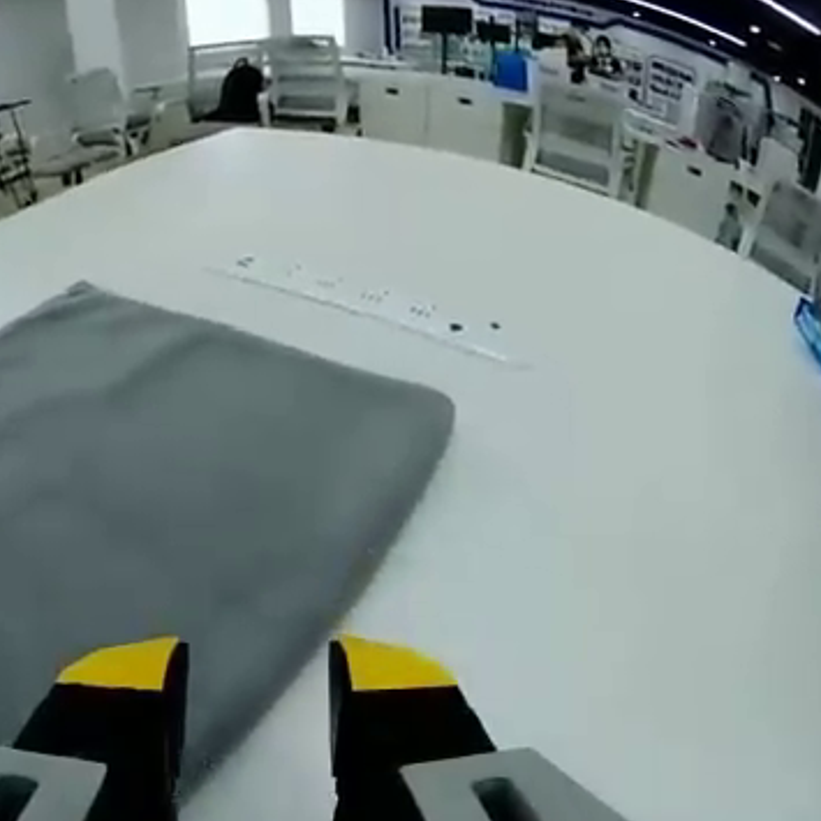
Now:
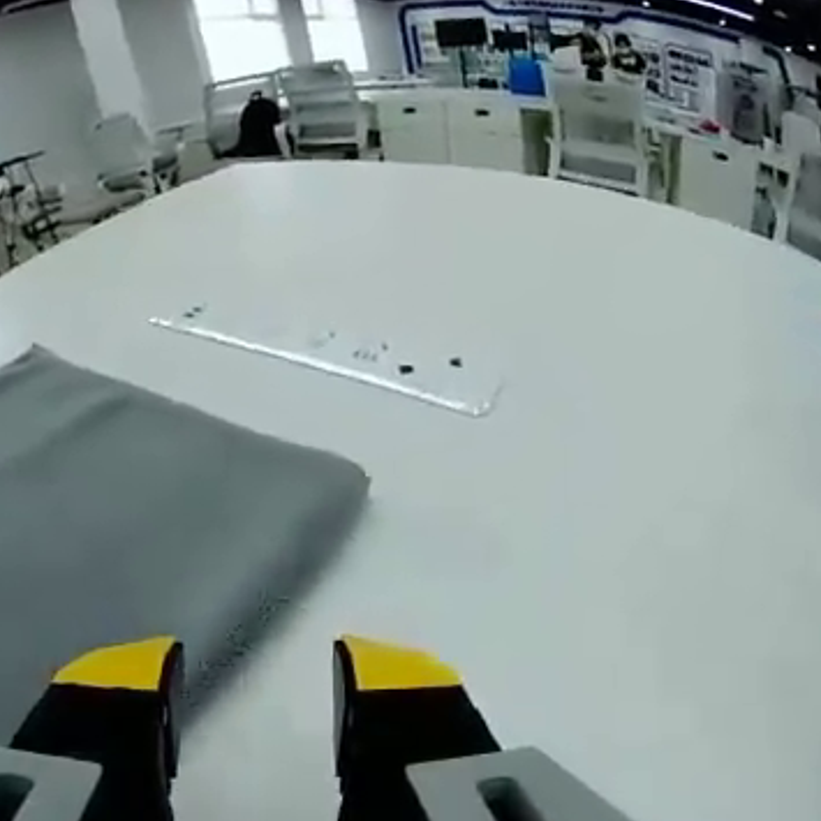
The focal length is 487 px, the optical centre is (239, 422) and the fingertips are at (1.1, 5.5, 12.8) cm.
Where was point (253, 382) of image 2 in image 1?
[322, 327]
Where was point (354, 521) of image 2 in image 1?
[442, 456]
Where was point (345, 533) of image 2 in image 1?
[434, 468]
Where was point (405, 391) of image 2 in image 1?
[459, 344]
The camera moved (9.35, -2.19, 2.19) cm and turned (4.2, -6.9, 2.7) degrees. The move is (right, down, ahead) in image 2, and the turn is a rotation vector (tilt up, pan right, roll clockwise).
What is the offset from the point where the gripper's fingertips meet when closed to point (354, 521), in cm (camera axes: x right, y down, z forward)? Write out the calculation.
In image 1: (442, 456)
Lens distortion: too large to triangulate
Estimated depth ~ 22.1 cm
Right of the camera ~ 5.4 cm
Down from the camera ~ 4.7 cm
From the fingertips = (right, down, depth) - fingertips = (5.4, 4.7, 22.1) - (1.1, 5.5, 12.8) = (4.3, -0.8, 9.3) cm
Would the fingertips close on that exact spot? no
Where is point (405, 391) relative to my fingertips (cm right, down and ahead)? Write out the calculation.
In image 1: (459, 344)
Lens distortion: too large to triangulate
Estimated depth ~ 28.4 cm
Right of the camera ~ 10.1 cm
Down from the camera ~ -1.8 cm
From the fingertips = (right, down, depth) - fingertips = (10.1, -1.8, 28.4) - (1.1, 5.5, 12.8) = (9.0, -7.3, 15.6) cm
Would the fingertips close on that exact spot? no
